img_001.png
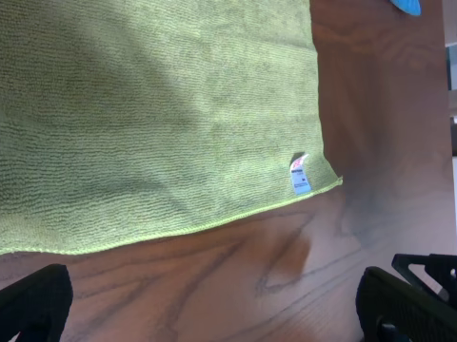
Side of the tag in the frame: right.
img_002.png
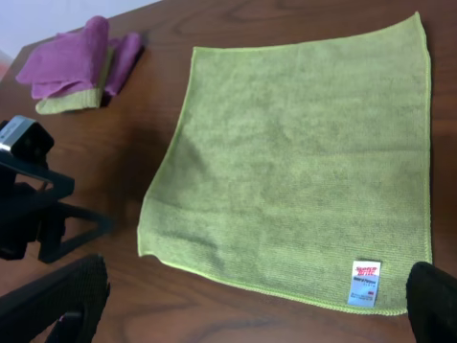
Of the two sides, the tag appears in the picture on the right.
